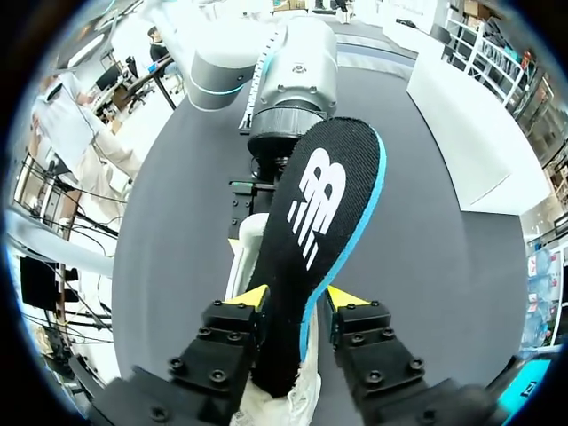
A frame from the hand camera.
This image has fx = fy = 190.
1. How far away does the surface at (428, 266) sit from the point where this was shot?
214 millimeters
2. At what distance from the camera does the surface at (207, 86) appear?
195 millimeters
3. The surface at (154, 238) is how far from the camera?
254 millimeters
